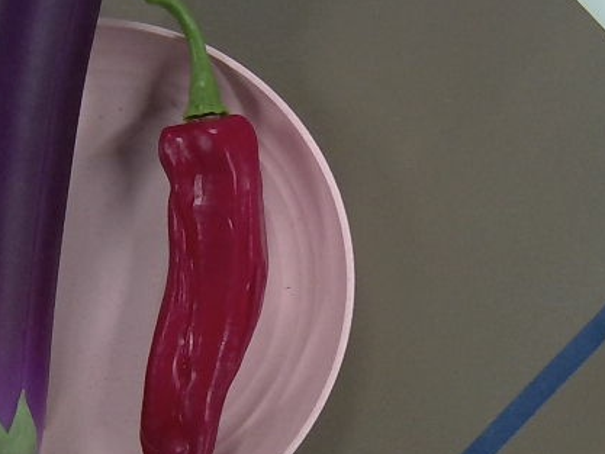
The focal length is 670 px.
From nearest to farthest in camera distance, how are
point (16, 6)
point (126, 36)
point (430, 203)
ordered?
point (16, 6) < point (126, 36) < point (430, 203)

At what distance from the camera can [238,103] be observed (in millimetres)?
266

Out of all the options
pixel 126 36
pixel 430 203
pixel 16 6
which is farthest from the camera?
pixel 430 203

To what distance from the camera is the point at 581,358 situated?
27.8 centimetres

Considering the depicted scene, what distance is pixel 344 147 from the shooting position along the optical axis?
0.286 m

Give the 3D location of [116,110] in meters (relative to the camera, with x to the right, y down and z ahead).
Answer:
(-0.075, -0.047, 0.279)

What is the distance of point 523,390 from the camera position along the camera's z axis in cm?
27.6

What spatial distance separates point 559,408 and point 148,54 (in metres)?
0.221

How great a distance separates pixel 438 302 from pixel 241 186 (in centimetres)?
9.9

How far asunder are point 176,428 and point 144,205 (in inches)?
3.54

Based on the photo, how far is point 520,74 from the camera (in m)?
0.292

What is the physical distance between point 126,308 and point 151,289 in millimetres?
12

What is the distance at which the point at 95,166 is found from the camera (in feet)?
0.913

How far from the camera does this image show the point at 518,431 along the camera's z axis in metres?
0.274

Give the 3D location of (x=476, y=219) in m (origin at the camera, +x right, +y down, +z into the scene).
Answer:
(0.074, -0.003, 0.284)

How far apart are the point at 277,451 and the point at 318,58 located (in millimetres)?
162

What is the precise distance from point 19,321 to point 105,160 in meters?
0.079

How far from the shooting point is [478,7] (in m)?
0.295

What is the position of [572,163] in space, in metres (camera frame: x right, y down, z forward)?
(0.117, -0.028, 0.287)

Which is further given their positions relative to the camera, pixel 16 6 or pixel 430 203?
pixel 430 203

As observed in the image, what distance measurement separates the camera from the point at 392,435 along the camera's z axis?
273mm

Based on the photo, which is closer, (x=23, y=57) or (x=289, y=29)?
(x=23, y=57)

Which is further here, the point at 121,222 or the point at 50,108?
the point at 121,222
